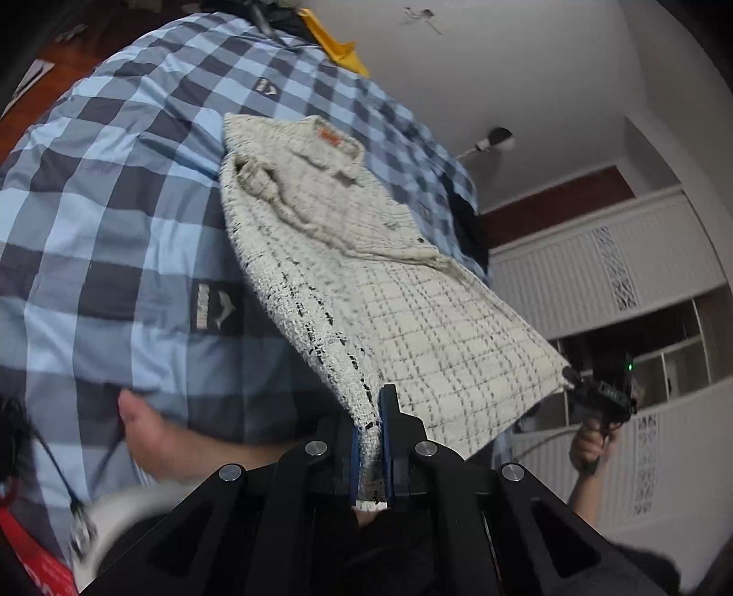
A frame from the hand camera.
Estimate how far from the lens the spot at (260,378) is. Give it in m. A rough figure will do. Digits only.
0.4

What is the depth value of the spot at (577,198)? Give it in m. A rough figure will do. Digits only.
2.2

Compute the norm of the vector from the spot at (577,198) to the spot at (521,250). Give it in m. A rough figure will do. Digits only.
1.1

